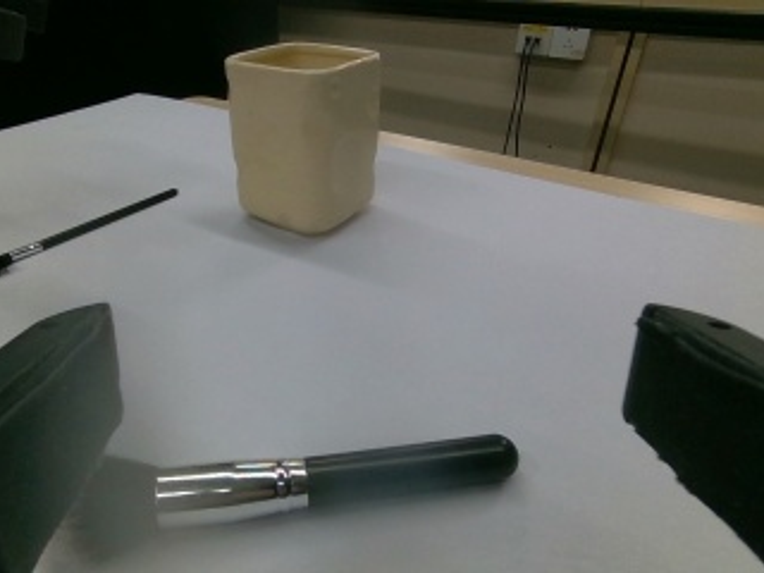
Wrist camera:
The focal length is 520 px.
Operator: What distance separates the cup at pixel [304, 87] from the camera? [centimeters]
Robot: 29.4 cm
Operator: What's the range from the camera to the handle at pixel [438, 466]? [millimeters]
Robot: 185 mm
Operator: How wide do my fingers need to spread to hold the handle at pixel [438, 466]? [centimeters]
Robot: 1.5 cm
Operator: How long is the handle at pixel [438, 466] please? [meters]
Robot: 0.076 m
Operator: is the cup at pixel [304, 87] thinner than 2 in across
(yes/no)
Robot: No
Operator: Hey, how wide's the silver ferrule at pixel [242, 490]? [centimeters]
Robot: 2.0 cm
